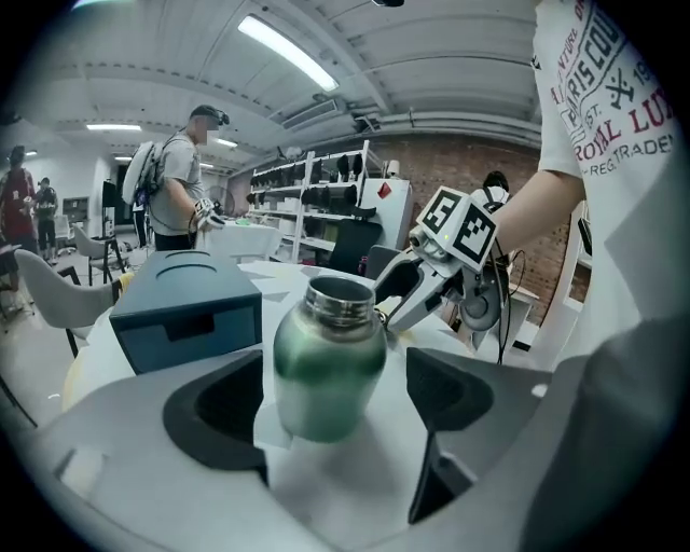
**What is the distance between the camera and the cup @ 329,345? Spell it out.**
Seven centimetres

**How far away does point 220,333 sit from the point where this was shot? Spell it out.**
Fourteen centimetres

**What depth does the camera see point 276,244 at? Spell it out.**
One hundred thirty-nine centimetres

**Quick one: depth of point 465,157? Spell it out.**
One hundred fifty-eight centimetres

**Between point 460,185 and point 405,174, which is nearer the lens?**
Point 460,185

